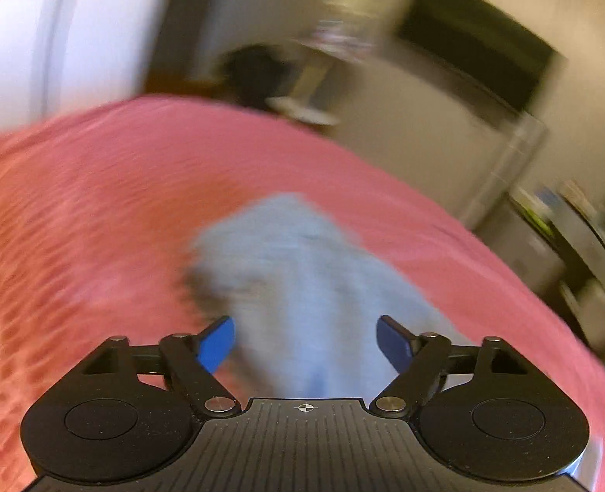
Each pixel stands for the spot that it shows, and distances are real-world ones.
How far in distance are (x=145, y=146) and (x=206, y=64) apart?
233.6 cm

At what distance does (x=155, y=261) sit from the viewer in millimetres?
242

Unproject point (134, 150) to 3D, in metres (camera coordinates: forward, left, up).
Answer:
(0.340, 0.230, 0.131)

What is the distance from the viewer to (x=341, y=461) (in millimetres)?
44

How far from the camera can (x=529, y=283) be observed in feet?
4.145

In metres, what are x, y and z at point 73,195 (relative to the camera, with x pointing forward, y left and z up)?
(0.243, 0.249, 0.055)

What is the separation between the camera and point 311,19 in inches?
62.73

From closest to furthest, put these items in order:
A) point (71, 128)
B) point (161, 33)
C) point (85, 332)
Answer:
point (85, 332) < point (71, 128) < point (161, 33)

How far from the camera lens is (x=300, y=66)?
1666 mm

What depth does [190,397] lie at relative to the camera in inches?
2.48

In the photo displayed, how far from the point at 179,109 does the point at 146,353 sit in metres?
0.526

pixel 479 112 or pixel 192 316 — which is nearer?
pixel 192 316

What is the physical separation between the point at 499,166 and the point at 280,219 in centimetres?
169.2

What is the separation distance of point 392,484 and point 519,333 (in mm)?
514

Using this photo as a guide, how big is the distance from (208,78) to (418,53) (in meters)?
1.720

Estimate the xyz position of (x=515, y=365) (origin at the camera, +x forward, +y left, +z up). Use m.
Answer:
(0.068, -0.066, -0.037)

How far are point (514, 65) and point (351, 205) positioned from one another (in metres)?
1.658

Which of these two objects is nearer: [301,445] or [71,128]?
[301,445]

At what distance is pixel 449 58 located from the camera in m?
1.321

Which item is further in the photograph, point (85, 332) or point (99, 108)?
point (99, 108)

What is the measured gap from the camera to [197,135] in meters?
0.433

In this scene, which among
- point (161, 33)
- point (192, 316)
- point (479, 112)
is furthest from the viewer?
point (161, 33)

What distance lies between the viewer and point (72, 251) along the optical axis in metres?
0.204
